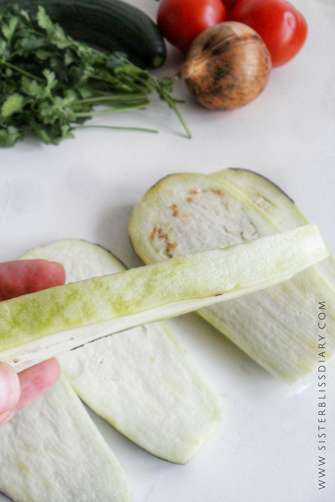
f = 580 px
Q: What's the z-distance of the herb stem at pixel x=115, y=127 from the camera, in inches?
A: 18.5 inches.
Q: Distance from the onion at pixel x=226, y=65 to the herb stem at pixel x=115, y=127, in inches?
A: 4.0 inches.
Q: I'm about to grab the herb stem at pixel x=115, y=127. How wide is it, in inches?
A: 0.1 inches.
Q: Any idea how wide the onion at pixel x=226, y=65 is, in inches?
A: 2.7 inches.
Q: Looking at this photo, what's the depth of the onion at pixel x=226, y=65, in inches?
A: 17.1 inches.
